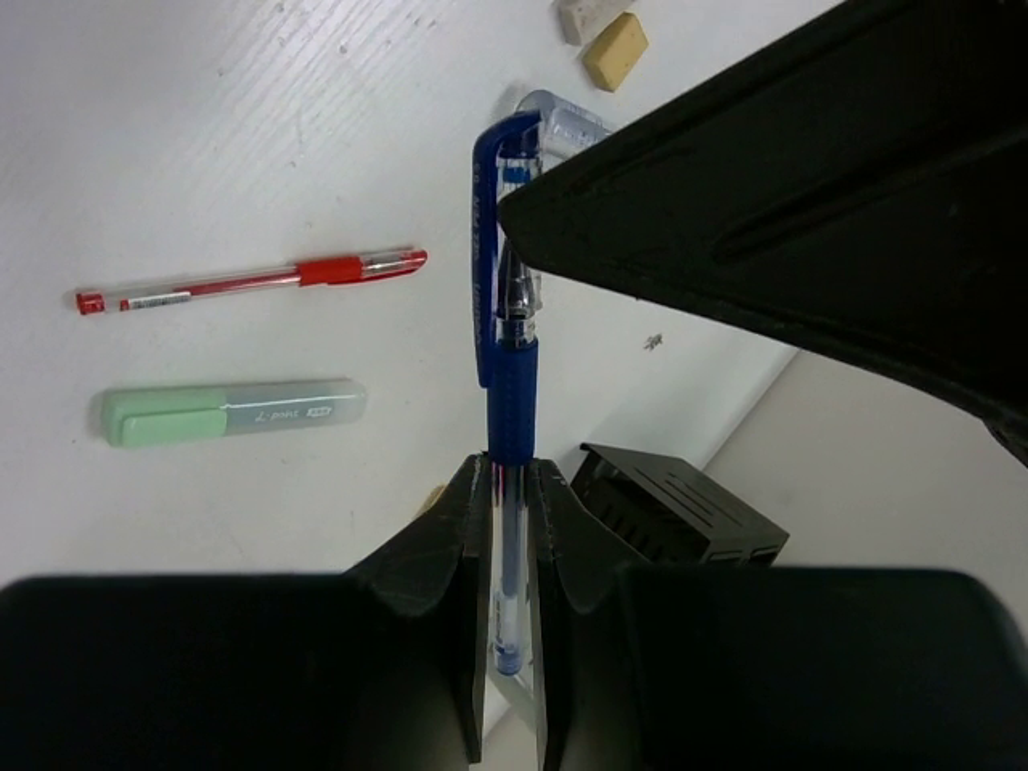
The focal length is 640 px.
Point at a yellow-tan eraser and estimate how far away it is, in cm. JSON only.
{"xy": [619, 47], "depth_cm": 32.2}
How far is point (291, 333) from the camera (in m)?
0.295
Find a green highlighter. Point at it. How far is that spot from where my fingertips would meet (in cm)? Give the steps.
Where the fingertips would meet: pixel (508, 471), depth: about 14.9 cm
Green highlighter: pixel (158, 416), depth: about 25.7 cm
Forward = object depth - fingertip depth = 25.7 - 14.9 = 10.8 cm
Right of the fingertips: about -14.3 cm
Down from the fingertips: about -0.7 cm
Total distance = sqrt(forward^2 + right^2 + down^2) = sqrt(10.8^2 + (-14.3)^2 + (-0.7)^2) = 17.9 cm
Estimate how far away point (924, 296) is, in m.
0.093
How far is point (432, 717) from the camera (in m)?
0.061
